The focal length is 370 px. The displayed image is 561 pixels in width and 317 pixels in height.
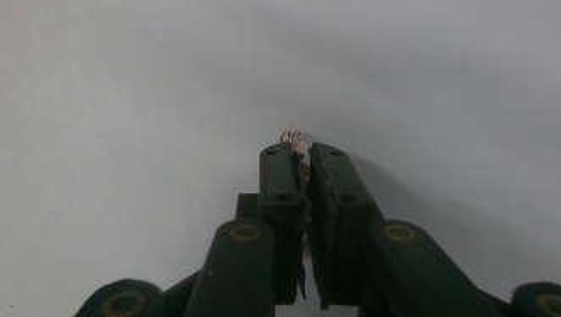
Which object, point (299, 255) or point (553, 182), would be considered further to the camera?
point (553, 182)

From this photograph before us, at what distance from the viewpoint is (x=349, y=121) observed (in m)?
0.121

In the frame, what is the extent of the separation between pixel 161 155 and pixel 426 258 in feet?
0.289

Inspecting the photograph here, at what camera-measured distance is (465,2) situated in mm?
129

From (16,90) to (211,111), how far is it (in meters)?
0.074

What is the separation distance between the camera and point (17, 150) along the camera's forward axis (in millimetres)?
124

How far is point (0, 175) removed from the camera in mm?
122

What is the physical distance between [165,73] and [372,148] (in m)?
0.075

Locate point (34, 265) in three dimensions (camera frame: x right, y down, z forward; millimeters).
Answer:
(-79, 34, 115)

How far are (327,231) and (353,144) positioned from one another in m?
0.048

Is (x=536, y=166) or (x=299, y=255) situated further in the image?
(x=536, y=166)

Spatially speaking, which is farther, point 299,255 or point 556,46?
point 556,46

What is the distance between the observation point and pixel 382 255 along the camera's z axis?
65mm

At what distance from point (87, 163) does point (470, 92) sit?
12.9 centimetres

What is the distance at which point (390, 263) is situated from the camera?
0.062 m

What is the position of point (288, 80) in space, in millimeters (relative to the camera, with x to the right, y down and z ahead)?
(3, -26, 125)

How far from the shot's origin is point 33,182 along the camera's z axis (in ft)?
0.397

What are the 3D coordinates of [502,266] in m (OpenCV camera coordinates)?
(0.064, 0.031, 0.109)

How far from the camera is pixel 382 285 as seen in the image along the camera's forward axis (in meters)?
0.063

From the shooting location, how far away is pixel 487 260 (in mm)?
109

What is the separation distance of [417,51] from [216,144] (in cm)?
7.4
